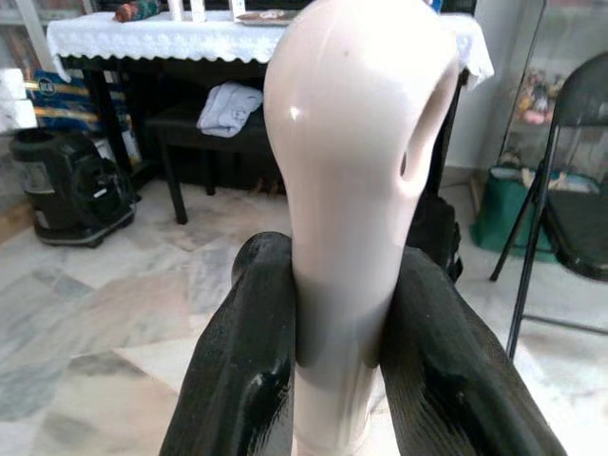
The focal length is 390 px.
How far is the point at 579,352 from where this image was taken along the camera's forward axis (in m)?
0.963

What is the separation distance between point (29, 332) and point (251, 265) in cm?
121.6

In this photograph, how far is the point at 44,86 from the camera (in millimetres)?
1230

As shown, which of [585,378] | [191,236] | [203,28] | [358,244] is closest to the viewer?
[358,244]

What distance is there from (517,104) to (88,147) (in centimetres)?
139.7

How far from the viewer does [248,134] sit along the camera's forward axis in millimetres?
1124

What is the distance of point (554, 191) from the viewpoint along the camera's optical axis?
0.951m

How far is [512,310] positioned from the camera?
3.520 feet

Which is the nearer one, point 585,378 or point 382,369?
point 382,369

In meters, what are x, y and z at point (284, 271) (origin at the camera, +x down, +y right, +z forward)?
(0.008, -0.005, 0.075)

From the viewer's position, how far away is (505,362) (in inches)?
2.42

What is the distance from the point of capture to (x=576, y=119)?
86.6 centimetres

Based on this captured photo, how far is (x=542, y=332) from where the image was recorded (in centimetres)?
101.0

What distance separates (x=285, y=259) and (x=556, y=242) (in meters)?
0.895

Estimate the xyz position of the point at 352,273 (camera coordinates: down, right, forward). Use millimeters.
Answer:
(8, 8, 67)

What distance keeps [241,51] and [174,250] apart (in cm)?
65.9

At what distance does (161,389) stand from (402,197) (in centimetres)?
97.8

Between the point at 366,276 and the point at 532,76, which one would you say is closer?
the point at 366,276

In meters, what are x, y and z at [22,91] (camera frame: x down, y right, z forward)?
(-0.419, -0.878, 1.181)

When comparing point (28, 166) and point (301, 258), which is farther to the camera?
point (28, 166)

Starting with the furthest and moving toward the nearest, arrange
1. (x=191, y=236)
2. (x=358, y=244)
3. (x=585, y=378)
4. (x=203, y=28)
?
(x=191, y=236)
(x=203, y=28)
(x=585, y=378)
(x=358, y=244)

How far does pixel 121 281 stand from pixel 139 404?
1.393 feet

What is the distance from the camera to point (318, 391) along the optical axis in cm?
9.0
